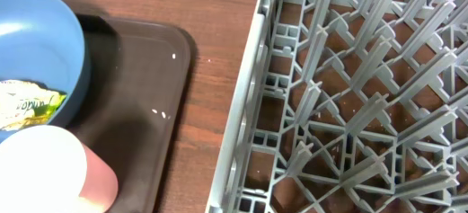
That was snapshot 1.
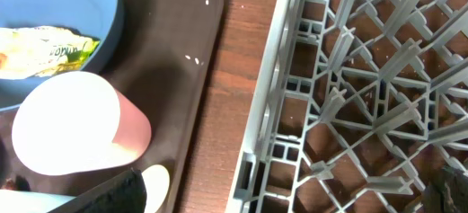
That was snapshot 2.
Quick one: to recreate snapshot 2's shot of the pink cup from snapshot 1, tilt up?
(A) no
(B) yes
A
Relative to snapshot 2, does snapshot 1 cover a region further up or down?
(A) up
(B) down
A
